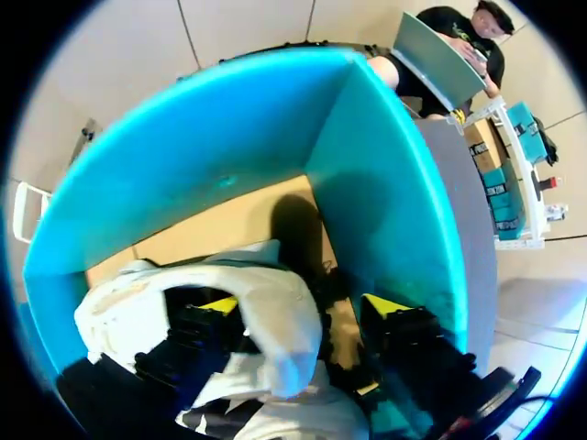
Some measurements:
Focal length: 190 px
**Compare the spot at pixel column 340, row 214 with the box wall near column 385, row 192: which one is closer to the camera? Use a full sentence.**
The spot at pixel column 340, row 214 and the box wall near column 385, row 192 differ in depth, and the closer of them is the box wall near column 385, row 192.

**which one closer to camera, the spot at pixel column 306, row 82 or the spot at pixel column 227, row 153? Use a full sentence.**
Weighing the spot at pixel column 306, row 82 against the spot at pixel column 227, row 153 for camera distance, the nearer is the spot at pixel column 306, row 82.

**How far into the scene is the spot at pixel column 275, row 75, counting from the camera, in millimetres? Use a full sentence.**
Looking through the camera, the spot at pixel column 275, row 75 is about 52 mm away.

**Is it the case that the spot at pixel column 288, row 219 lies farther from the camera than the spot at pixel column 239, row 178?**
Yes

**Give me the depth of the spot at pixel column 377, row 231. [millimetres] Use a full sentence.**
The distance from the camera to the spot at pixel column 377, row 231 comes out to 93 mm.

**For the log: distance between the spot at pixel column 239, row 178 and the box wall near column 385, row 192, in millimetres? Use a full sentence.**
The distance separating the spot at pixel column 239, row 178 and the box wall near column 385, row 192 is roughly 102 mm.

